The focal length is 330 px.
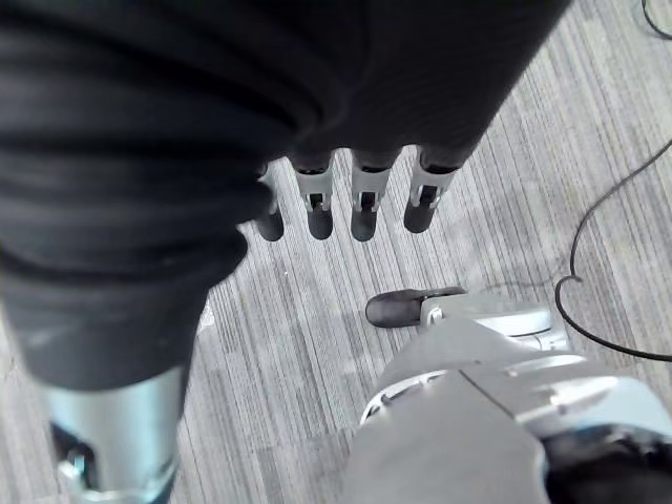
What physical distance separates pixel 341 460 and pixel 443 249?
45.7 cm

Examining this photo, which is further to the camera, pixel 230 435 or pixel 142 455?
pixel 230 435

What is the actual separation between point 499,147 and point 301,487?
2.515 ft

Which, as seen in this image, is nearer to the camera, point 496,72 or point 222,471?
point 496,72

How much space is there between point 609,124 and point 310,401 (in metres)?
0.773

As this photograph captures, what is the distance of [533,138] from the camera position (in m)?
0.619

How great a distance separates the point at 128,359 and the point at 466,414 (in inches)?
4.92

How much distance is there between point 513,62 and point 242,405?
2.352ft

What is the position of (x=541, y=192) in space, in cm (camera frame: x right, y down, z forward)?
(41.2, -14.5, 61.9)

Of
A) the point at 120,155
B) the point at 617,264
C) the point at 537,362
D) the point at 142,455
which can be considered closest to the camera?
the point at 120,155

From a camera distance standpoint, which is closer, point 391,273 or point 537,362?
point 537,362

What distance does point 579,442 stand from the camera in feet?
0.350

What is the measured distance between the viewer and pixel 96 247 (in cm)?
6.2

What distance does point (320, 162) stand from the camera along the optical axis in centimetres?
11.9

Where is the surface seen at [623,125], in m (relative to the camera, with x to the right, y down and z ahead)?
(0.560, -0.269, 0.606)

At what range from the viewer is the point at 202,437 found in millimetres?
687

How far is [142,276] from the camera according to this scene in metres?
0.069

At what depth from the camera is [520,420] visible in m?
0.118

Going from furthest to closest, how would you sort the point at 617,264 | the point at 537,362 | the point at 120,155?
the point at 617,264
the point at 537,362
the point at 120,155

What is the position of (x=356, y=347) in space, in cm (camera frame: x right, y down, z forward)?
(6.9, 15.0, 64.1)

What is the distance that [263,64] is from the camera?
4.9cm

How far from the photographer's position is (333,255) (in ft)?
2.056

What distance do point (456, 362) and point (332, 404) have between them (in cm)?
52.7
